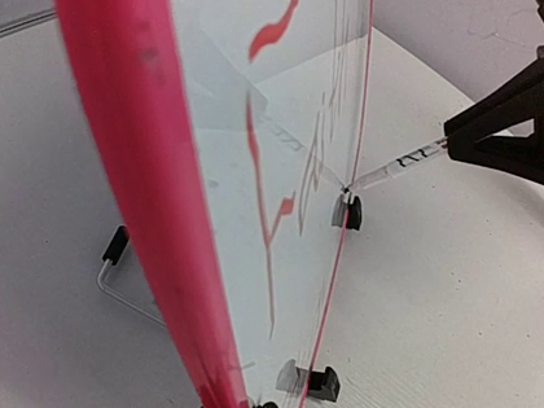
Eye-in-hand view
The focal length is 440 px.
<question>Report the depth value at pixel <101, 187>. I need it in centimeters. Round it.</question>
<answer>32 centimeters, roughly.</answer>
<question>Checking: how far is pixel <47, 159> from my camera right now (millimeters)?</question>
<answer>Estimated at 313 millimeters.</answer>
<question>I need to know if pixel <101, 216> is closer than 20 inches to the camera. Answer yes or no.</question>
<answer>Yes.</answer>
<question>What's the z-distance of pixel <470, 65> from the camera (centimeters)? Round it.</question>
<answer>Around 68 centimeters.</answer>
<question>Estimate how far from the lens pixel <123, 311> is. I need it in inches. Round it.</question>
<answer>I'd estimate 11 inches.</answer>
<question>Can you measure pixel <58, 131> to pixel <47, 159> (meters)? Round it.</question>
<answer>That's roughly 0.03 meters.</answer>
